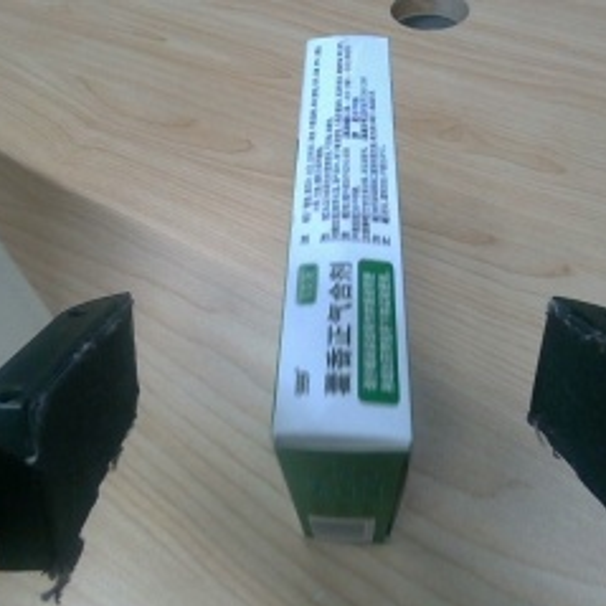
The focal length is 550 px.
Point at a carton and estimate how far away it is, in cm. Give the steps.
Pixel: (348, 254)
Opposite edges: (285, 290), (404, 290)
Size in the image = 404 − 285 = 119 px
Physical size ≈ 2.7 cm
Distance from the camera = focal length × physical size / size in the image = 550 × 2.7 / 119 = 12.5 cm
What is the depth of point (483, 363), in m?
0.212
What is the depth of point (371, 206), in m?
0.138
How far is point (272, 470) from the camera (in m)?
0.197
